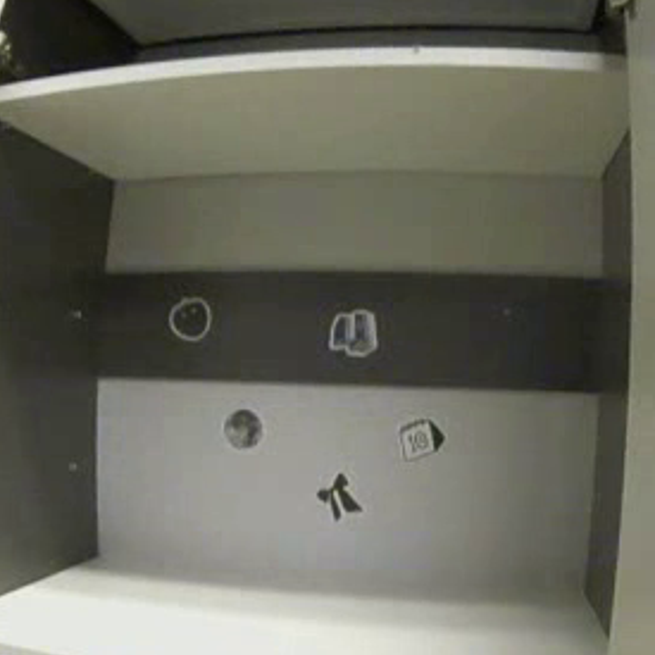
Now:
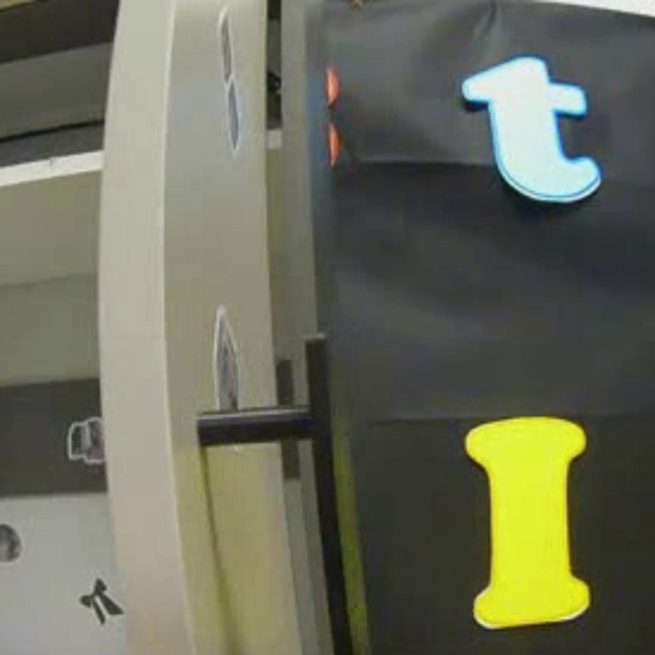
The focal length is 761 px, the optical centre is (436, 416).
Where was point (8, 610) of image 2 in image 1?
[234, 499]
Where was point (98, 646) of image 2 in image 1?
[330, 542]
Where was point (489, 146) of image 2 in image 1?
out of view
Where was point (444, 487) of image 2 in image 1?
hidden
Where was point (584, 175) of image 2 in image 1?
out of view
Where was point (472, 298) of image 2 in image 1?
out of view
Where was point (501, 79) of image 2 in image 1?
out of view
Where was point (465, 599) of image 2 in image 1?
out of view
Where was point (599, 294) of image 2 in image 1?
out of view
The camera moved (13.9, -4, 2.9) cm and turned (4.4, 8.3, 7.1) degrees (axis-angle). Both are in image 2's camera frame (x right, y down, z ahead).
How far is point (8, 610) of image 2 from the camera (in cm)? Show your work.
In image 1: (234, 499)
Lens distortion: too large to triangulate
Estimated depth ≈ 62.3 cm
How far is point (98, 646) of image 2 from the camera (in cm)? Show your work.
In image 1: (330, 542)
Lens distortion: too large to triangulate
Estimated depth ≈ 62.9 cm
